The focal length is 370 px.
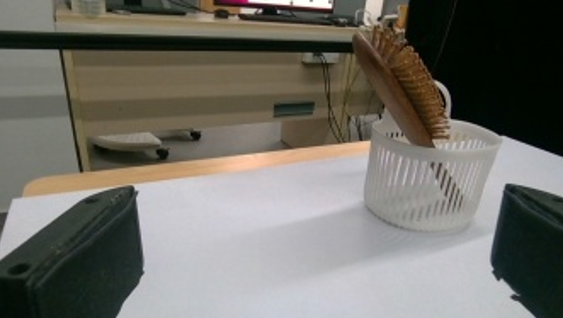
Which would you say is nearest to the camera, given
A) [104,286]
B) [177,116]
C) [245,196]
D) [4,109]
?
[104,286]

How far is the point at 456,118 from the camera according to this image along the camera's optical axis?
5.416 ft

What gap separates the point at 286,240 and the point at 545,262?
0.284 m

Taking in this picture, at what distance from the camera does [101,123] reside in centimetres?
136.9

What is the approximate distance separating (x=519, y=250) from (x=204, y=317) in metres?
0.221

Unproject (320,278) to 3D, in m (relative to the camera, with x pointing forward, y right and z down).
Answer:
(0.303, 0.032, 0.099)

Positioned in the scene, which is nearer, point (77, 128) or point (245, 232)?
point (245, 232)

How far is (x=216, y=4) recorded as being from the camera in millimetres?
1706

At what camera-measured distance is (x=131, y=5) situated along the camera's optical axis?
63.61 inches

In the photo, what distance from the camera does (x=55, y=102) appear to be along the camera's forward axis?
1.235 m

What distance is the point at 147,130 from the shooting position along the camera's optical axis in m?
1.458

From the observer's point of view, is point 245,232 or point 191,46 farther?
point 191,46

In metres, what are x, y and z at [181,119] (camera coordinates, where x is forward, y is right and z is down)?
(1.505, -0.409, -0.158)

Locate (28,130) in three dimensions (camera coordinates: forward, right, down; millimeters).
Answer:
(1225, -852, -97)

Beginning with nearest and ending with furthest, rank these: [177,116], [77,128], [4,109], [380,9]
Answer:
1. [4,109]
2. [77,128]
3. [177,116]
4. [380,9]

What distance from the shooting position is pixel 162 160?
1930 mm

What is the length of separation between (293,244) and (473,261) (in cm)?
16.8

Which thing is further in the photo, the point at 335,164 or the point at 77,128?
the point at 77,128

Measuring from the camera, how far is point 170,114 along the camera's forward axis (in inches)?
58.12

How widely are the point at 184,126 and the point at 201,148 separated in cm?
60.6

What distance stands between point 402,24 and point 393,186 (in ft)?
5.407

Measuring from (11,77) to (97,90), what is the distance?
0.833 feet

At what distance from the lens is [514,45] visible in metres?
1.439
